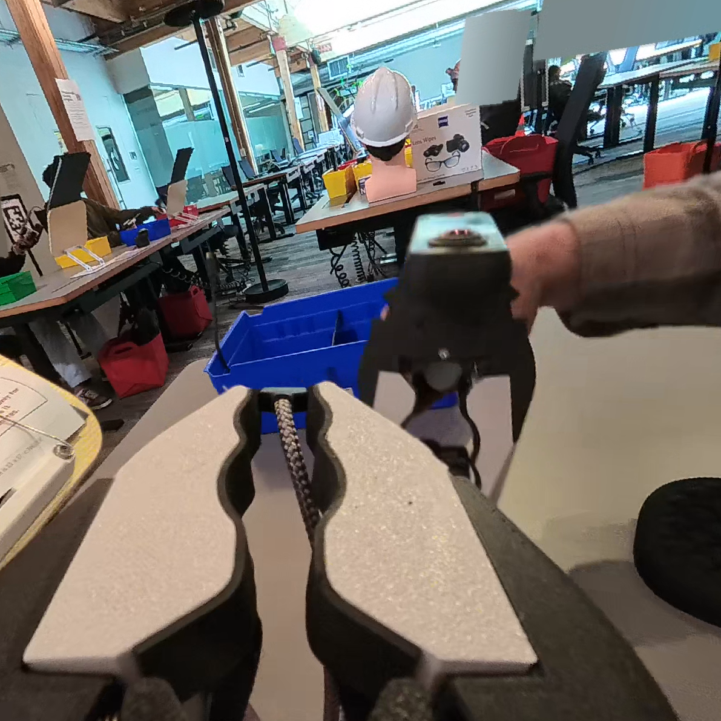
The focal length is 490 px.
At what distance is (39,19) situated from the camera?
3762 mm

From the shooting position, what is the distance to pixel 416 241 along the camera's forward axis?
0.797ft

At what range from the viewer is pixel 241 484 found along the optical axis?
0.320 ft

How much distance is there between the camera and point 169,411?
70.6 cm

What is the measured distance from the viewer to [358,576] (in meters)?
0.070

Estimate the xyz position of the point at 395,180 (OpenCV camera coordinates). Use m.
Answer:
(0.095, -0.604, 1.873)

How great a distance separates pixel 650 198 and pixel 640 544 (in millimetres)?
228

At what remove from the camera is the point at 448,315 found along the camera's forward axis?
1.005 ft

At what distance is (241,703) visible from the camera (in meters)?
0.278

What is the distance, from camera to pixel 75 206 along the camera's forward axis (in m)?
2.446

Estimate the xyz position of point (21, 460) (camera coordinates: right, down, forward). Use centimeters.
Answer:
(-19.1, 5.7, 24.1)

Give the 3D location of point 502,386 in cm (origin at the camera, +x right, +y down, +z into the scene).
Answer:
(7.9, 2.0, 30.4)

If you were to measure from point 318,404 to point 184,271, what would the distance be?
3.867m

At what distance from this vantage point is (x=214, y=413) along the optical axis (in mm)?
107
